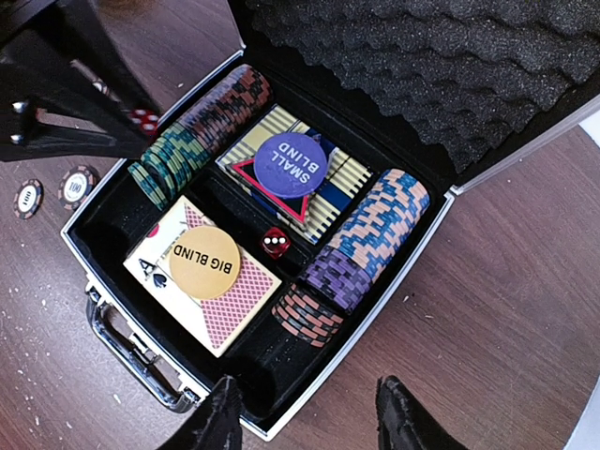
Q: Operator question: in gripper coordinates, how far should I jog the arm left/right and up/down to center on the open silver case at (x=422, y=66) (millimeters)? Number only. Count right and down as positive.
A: 58, -104
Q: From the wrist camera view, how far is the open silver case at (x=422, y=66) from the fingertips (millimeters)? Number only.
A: 156
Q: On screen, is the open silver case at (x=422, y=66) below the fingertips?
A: no
